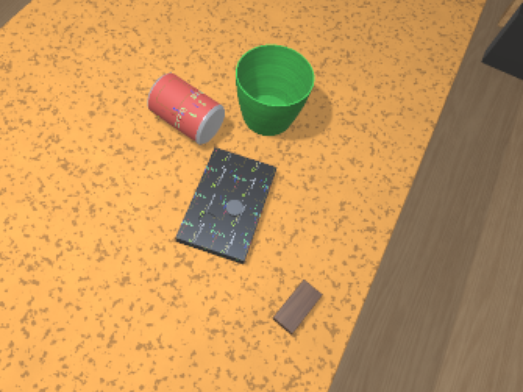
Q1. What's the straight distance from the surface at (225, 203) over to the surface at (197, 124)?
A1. Approx. 13.2 centimetres.

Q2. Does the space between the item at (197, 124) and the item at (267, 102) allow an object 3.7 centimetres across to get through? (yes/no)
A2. No.

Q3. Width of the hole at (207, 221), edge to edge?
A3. Approx. 2.8 centimetres.

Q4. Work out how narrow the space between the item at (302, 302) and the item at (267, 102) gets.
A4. Approx. 25.2 centimetres.

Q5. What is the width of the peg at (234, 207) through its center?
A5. Approx. 2.6 centimetres.

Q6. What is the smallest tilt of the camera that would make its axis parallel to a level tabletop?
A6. Approx. 63 degrees.

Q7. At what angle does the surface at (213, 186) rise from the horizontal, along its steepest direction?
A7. Approx. 0 degrees.

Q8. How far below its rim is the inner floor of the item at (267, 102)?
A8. Approx. 10.2 centimetres.

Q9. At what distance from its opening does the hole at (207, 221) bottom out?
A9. Approx. 0.4 centimetres.

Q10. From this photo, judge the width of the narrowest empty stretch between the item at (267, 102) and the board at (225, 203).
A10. Approx. 5.6 centimetres.

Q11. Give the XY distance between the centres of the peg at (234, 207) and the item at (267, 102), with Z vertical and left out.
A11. Approx. 20.3 centimetres.

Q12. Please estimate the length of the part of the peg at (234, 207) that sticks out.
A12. Approx. 0.6 centimetres.

